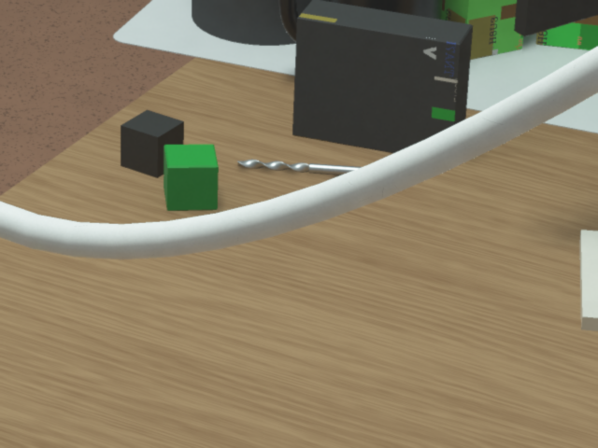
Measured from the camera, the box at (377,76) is 4.4 feet away.
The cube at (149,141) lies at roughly 4.3 feet from the camera.
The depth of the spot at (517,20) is 4.0 feet.
